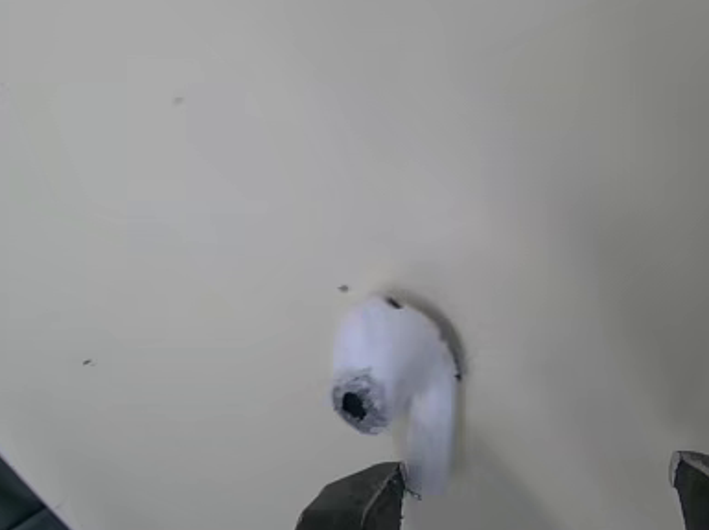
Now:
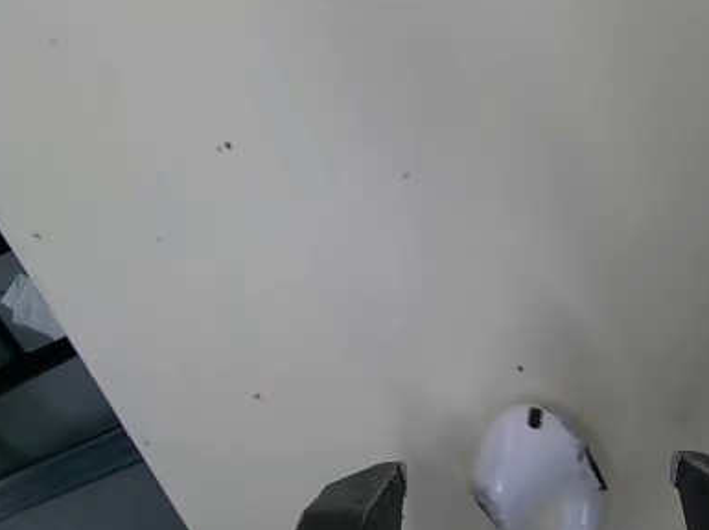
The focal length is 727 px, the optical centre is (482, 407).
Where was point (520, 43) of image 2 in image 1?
out of view
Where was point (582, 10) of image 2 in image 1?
out of view
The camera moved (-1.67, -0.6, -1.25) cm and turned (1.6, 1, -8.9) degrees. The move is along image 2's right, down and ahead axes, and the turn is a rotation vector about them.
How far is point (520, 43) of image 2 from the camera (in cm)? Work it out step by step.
Same point in image 1: out of view, so can't triangulate
Estimated depth ≈ 9.4 cm
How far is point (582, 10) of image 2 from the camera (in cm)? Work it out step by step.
Same point in image 1: out of view, so can't triangulate
Estimated depth ≈ 9.2 cm
